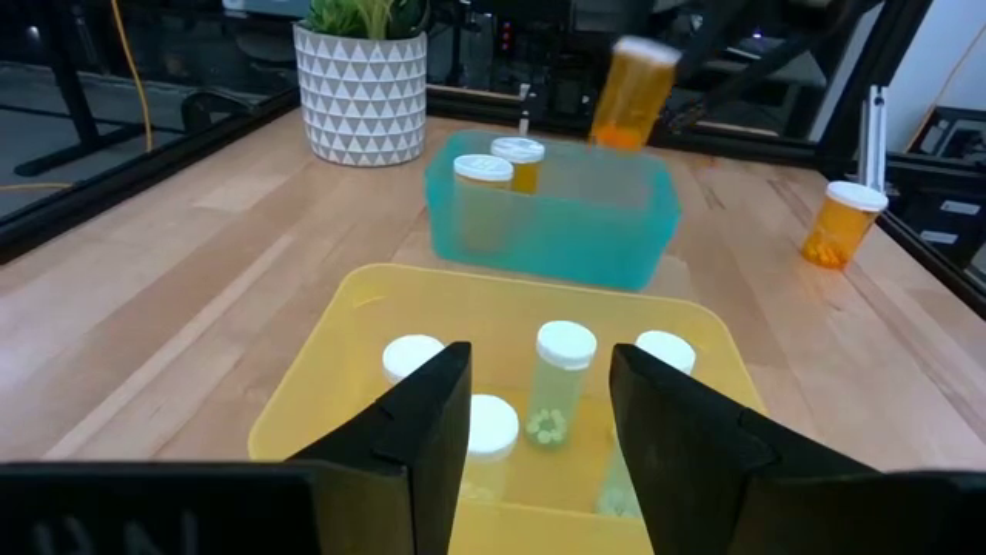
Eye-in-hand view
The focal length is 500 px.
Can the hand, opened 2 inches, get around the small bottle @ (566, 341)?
yes
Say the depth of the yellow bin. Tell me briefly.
The camera is separated from the yellow bin by 10 inches.
